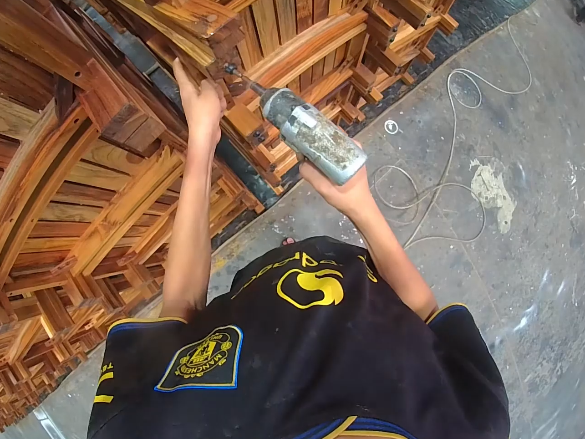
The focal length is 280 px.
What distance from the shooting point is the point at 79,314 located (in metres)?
0.80

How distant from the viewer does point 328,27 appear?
53.8 cm

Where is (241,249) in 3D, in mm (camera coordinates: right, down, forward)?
(-262, 158, 1433)

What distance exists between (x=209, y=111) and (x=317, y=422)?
0.38 metres

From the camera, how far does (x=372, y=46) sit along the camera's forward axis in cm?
80.7

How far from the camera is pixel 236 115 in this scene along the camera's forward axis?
526mm

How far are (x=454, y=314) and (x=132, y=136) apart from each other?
0.47 meters

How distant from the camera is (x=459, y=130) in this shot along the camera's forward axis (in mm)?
1422

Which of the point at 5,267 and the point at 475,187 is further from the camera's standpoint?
the point at 475,187

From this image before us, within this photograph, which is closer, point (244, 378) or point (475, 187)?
point (244, 378)

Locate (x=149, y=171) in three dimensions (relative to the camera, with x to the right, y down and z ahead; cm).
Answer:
(-30.2, -10.7, 53.5)

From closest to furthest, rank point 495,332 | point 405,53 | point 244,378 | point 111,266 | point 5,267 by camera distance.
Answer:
point 244,378
point 5,267
point 111,266
point 405,53
point 495,332

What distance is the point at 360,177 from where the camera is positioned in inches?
12.74

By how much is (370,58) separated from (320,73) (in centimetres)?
29.1

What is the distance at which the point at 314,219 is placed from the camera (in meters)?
1.43

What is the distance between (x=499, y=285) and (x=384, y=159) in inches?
43.98

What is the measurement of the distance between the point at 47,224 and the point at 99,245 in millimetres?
162

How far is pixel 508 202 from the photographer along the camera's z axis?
1.41 metres

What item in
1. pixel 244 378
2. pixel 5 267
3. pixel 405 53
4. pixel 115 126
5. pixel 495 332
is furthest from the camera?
pixel 495 332

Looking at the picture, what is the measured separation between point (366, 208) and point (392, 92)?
54.82 inches

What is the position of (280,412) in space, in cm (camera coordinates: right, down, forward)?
(-0.3, 12.4, 14.9)

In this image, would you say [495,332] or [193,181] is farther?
[495,332]

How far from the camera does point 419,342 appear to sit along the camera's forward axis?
232 millimetres
